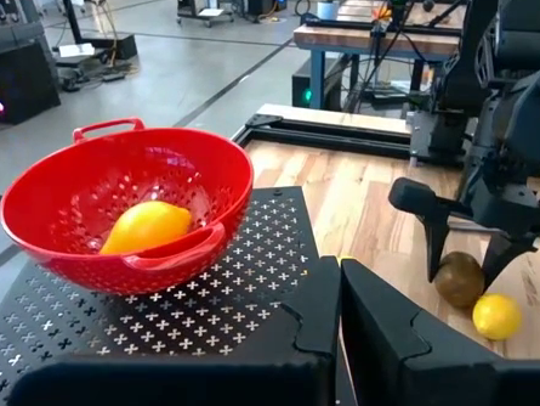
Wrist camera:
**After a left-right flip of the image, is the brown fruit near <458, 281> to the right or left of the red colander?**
Left.

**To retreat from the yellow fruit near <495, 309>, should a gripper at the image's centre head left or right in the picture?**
Left.

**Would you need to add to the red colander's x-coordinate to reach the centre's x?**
Yes.

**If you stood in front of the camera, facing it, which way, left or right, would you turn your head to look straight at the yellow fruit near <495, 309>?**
Left.

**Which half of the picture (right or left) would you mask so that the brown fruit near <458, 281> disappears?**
Right.

